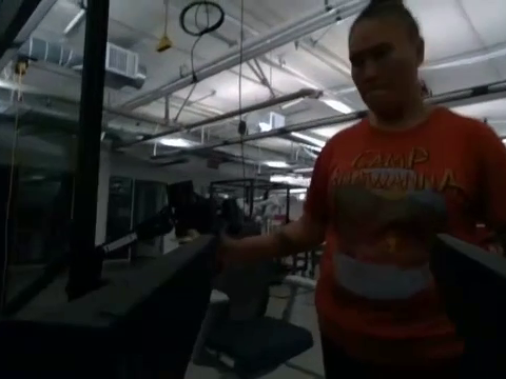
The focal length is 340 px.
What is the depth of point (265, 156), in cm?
533.2
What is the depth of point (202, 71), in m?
3.526
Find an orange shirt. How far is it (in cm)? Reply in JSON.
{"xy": [407, 184], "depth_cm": 65.1}
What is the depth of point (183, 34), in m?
3.248
